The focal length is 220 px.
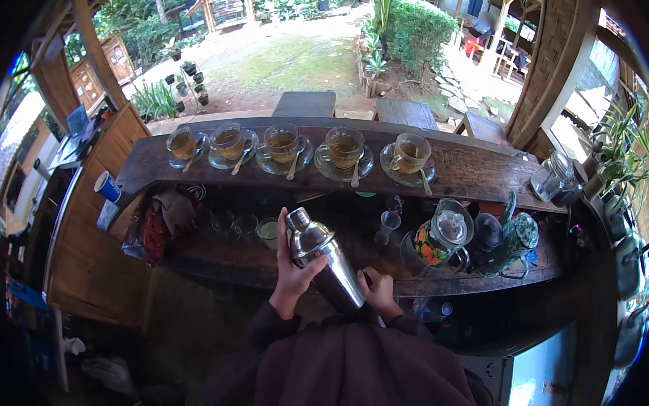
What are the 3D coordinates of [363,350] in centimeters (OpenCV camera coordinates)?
(4.9, 19.0, 23.8)

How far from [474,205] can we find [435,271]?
11.72 inches

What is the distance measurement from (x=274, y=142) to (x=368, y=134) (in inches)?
9.39

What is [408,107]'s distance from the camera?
107.7cm

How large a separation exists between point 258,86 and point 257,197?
3.281 meters

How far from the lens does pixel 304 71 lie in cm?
346.5

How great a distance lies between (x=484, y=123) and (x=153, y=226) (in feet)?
5.581

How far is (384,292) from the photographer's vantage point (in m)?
0.454

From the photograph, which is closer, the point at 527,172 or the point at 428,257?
the point at 428,257

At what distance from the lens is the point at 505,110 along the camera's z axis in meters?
2.560

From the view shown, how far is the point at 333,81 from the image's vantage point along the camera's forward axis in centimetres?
308.4

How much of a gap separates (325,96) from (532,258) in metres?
1.178

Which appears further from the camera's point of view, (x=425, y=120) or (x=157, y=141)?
(x=425, y=120)

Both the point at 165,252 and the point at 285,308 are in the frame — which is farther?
the point at 165,252

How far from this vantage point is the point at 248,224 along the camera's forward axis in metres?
0.583

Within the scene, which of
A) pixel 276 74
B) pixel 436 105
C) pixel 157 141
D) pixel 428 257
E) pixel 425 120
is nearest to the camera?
pixel 428 257

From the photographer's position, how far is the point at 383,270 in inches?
20.62

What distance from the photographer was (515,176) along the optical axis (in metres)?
0.510

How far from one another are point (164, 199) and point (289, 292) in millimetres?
470

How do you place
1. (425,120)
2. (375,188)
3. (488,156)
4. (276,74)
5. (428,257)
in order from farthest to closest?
(276,74) → (425,120) → (488,156) → (375,188) → (428,257)

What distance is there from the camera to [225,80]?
3.451 metres

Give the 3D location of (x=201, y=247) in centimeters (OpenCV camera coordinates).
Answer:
(-33.8, 12.2, 53.5)

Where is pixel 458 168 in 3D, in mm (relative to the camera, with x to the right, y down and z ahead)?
(359, -93, 513)
